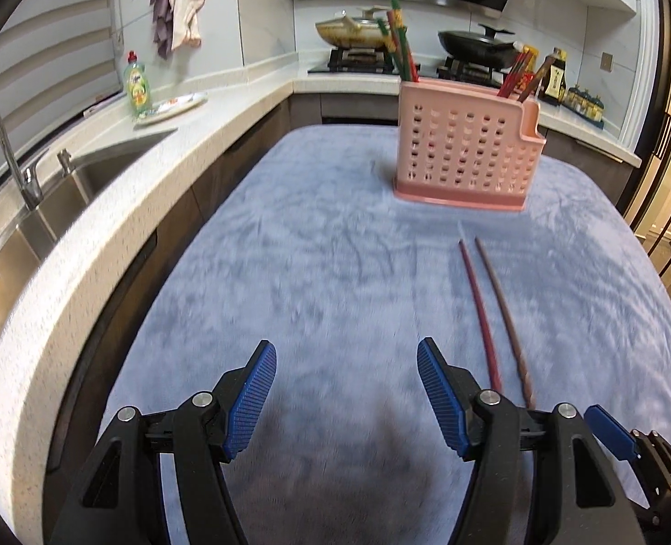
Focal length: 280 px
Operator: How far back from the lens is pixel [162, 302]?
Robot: 24 centimeters
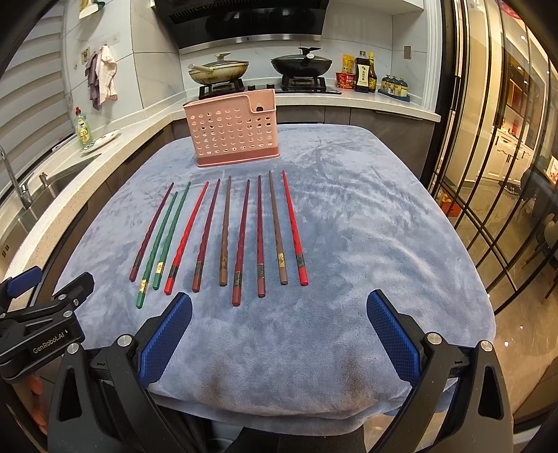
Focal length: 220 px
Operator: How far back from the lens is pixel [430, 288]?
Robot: 20 centimeters
